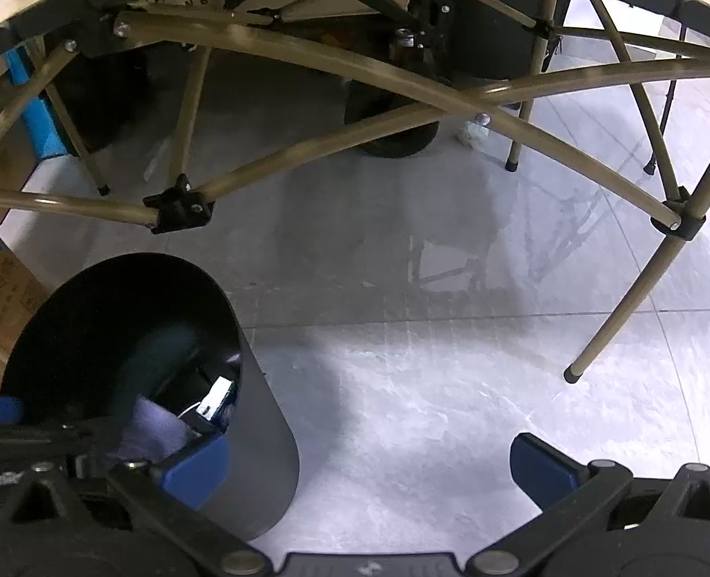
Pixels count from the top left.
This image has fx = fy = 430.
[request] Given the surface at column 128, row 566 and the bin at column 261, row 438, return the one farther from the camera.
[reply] The bin at column 261, row 438.
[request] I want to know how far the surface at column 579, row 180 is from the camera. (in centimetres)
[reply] 75.9 centimetres.
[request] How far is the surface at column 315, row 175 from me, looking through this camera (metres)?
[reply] 0.768 metres.
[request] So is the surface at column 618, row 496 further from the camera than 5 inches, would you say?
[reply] No.
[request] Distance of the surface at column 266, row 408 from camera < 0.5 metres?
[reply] Yes.
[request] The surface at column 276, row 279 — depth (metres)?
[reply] 0.639 metres.
